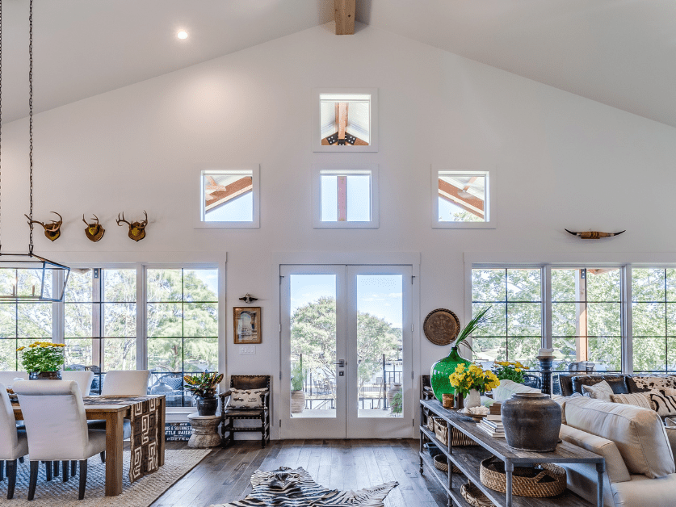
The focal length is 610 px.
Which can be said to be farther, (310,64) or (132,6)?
(310,64)

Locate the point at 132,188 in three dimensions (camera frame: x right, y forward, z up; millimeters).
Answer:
(-2400, 7195, 759)

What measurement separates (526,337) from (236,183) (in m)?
3.89

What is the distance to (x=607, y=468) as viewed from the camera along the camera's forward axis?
2.96m

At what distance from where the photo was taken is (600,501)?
2.83 meters

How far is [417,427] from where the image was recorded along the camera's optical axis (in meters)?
7.06

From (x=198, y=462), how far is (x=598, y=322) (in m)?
4.77

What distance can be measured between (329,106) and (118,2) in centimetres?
260

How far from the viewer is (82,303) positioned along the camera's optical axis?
728 centimetres

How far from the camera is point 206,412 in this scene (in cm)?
672

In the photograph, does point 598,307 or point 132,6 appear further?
point 598,307

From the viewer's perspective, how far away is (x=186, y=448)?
663 centimetres

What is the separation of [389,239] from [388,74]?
197 cm

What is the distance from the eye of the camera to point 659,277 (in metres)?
7.26

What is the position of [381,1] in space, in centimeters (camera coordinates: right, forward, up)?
(48, 668, 276)

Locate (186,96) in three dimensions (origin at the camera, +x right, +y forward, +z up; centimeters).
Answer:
(-180, 730, 186)

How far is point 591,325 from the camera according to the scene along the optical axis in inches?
283

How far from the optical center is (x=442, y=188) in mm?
7248

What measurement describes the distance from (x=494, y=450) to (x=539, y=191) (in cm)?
470

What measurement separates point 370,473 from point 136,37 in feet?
16.2

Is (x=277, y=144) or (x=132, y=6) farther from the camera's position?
(x=277, y=144)
